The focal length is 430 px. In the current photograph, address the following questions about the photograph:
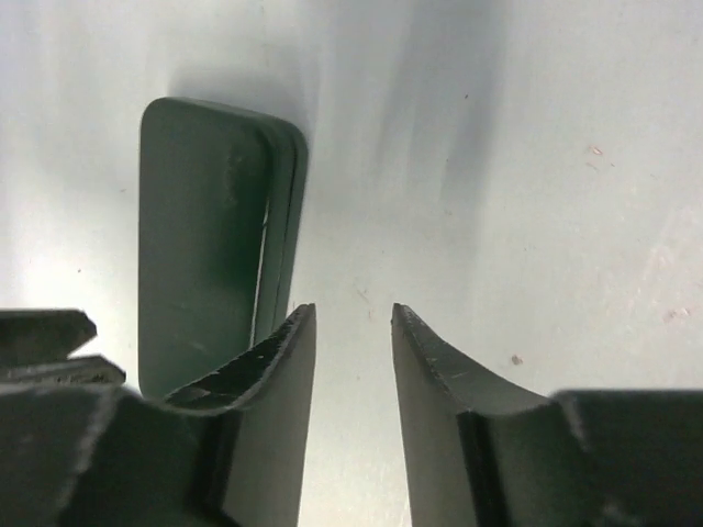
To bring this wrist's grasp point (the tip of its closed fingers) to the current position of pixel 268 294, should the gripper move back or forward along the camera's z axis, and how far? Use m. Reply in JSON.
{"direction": "forward", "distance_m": 0.037}

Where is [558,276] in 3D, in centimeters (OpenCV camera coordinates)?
(7.6, 0.4, 16.1)

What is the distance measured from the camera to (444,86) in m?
0.155

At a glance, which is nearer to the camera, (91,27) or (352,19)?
(352,19)

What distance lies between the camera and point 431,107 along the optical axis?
0.522 ft

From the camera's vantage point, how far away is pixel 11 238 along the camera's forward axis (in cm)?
27.6

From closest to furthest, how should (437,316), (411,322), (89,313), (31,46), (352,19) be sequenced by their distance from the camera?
(411,322) < (352,19) < (437,316) < (31,46) < (89,313)

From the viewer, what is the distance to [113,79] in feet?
0.681

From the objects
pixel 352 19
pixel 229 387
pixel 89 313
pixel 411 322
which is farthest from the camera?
pixel 89 313

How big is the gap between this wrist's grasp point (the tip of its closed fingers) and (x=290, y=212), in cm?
6.0

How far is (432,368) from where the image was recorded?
3.55 inches

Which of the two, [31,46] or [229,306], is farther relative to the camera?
[31,46]

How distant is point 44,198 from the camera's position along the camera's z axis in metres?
0.252

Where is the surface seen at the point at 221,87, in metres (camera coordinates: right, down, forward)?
(-0.059, -0.079, 0.188)

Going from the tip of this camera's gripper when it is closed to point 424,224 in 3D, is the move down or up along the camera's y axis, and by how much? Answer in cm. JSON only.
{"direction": "up", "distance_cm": 3.4}

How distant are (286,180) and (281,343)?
84 millimetres

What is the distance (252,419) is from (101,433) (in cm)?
3.4

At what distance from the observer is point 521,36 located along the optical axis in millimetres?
142

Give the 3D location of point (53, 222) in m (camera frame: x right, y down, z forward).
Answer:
(-0.182, -0.027, 0.256)

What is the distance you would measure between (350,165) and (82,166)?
0.518ft

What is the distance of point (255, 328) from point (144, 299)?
0.200 feet

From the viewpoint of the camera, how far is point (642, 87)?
13.5cm

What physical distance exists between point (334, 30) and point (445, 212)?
0.269ft

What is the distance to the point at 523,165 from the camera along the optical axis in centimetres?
15.4

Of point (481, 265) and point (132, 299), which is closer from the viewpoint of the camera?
point (481, 265)

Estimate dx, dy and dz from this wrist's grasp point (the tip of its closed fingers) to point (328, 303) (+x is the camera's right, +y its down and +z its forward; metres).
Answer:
(-0.012, 0.000, 0.051)

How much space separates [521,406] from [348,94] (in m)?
0.139
